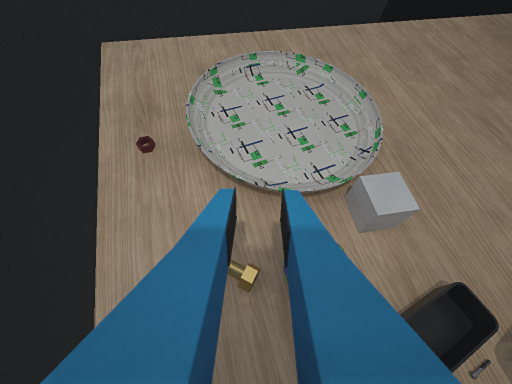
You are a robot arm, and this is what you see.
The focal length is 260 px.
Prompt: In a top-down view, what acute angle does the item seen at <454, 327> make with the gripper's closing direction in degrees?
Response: 30°

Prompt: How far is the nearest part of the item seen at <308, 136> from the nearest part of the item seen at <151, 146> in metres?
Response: 0.041 meters

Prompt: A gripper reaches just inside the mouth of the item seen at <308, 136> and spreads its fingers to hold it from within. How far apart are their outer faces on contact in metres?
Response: 0.216 meters

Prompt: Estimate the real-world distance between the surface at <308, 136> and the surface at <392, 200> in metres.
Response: 0.120 meters

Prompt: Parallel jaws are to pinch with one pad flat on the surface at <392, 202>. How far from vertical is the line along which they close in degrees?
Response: 0°

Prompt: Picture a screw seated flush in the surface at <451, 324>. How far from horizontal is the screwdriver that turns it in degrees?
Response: 90°

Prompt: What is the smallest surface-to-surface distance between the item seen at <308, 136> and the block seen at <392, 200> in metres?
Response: 0.006 meters

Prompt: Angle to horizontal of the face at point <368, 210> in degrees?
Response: 90°

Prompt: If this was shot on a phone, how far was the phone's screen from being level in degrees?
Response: 31°

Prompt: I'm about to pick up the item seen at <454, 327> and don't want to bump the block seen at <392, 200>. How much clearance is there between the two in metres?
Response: 0.060 meters

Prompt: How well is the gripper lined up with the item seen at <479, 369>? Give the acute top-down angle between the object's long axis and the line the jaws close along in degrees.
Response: 29°

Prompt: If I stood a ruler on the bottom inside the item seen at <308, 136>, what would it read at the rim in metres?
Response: 0.021 meters

